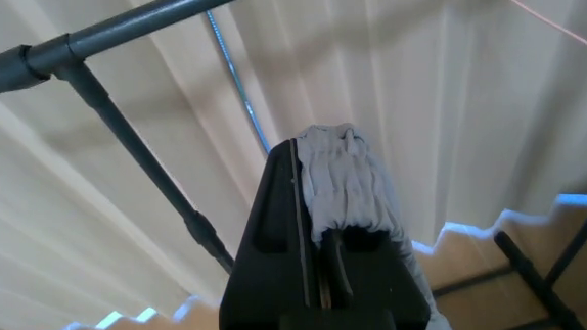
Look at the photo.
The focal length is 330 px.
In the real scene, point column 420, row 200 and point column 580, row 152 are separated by 44.9 centimetres, point to point.
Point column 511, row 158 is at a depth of 92.7 centimetres.
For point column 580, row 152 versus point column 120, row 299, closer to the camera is point column 580, row 152.
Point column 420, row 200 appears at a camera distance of 101.6 centimetres.
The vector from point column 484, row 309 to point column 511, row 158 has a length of 48.7 centimetres.
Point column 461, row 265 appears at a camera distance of 116.9 centimetres.
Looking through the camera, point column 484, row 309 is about 106.4 centimetres away.
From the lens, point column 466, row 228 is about 121.4 centimetres away.
